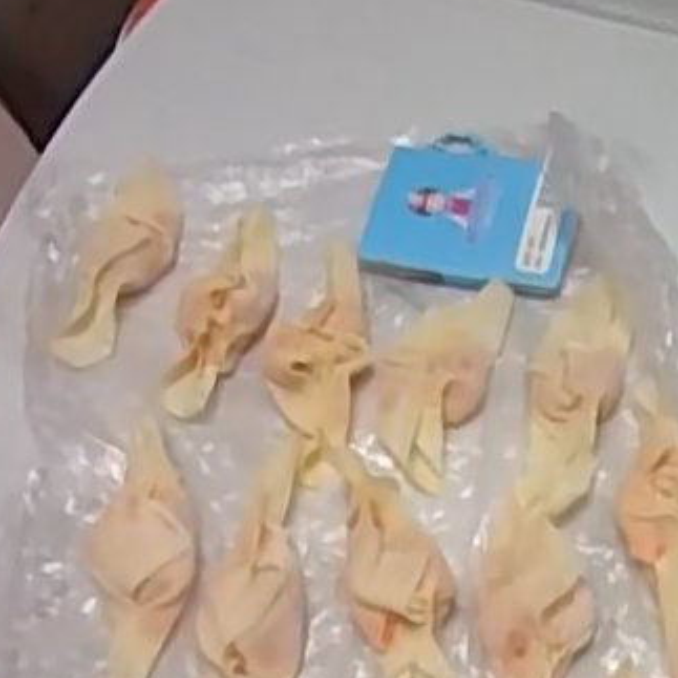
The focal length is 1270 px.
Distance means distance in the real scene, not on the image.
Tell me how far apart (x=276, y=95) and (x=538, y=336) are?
0.377 metres

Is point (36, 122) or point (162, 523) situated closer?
point (162, 523)

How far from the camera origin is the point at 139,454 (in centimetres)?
42.8

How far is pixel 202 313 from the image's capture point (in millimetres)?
445

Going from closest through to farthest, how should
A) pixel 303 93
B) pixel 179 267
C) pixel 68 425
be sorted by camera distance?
pixel 68 425, pixel 179 267, pixel 303 93

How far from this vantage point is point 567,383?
16.03 inches

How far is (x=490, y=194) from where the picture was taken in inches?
18.58

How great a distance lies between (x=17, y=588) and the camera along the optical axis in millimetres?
410

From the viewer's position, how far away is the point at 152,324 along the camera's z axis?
47.1cm

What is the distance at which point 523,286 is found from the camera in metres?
0.448

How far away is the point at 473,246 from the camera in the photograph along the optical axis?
45.6 cm

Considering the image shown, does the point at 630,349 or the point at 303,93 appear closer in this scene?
the point at 630,349

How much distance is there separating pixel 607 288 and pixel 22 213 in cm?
22.6

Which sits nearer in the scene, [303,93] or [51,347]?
[51,347]

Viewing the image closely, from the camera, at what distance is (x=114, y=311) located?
47.2 cm

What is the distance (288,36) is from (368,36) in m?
0.064

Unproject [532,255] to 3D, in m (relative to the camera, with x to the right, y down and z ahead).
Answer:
(0.068, -0.030, 0.446)

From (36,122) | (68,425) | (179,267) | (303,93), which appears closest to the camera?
(68,425)

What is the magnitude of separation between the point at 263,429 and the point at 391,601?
0.089 m

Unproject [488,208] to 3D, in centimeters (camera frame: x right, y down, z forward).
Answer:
(5.5, -4.8, 46.6)

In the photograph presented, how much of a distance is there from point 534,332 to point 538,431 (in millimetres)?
45

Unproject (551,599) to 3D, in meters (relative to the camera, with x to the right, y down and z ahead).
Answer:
(0.059, 0.072, 0.355)

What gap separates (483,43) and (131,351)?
25.4 cm
